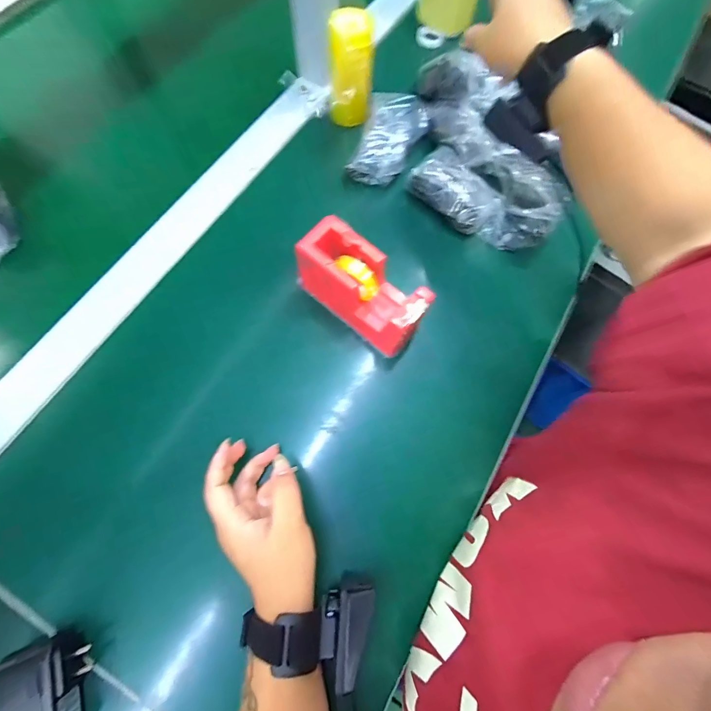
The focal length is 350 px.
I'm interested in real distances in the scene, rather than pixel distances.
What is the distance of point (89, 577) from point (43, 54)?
771mm

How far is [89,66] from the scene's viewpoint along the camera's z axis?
599mm

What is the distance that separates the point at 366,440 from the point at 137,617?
0.375 meters

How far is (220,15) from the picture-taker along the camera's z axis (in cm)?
64.5

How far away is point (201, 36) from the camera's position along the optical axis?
0.658 meters

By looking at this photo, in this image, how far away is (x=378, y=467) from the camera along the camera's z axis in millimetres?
376

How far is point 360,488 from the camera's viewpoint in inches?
14.45

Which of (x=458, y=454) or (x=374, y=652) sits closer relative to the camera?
(x=374, y=652)

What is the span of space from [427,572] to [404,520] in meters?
0.049

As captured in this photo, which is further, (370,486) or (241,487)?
(370,486)

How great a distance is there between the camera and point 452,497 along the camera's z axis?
362mm

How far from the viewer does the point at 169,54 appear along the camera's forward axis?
0.656 m

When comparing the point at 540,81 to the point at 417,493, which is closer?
the point at 540,81

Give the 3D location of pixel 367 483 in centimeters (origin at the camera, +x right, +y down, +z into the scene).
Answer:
(1.2, 13.5, 37.0)

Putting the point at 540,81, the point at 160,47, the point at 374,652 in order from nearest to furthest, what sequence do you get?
1. the point at 540,81
2. the point at 374,652
3. the point at 160,47

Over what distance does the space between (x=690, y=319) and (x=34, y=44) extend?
897 mm

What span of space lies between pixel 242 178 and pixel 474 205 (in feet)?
0.937

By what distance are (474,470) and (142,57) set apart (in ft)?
2.914

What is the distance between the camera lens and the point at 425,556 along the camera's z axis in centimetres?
34.6

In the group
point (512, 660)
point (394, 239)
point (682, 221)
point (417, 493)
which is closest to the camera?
point (512, 660)

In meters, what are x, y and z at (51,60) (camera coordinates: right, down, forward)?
(-0.491, -0.478, 0.561)

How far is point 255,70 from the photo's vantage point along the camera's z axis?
0.721 meters

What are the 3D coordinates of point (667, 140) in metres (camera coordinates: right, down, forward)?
(0.222, -0.153, 0.244)
